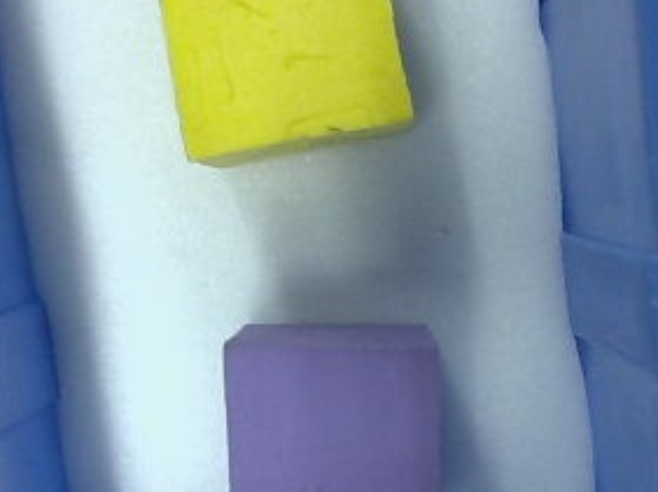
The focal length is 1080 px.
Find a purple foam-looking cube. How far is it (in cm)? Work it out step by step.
Location: (337, 441)
Opposite edges: (229, 444), (442, 444)
Apparent size = 442 - 229 = 213 px
Actual size ≈ 5.7 cm
Depth = focal length * actual size / apparent size = 1080 * 5.7 / 213 = 28.9 cm
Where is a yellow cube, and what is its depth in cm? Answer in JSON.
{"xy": [281, 22], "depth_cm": 27.7}
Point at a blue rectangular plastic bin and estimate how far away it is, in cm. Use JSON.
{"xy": [638, 476], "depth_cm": 29.1}
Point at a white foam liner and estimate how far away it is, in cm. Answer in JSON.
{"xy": [127, 290], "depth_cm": 34.6}
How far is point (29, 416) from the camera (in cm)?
32.7
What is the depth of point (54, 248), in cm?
34.5
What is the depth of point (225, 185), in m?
0.343
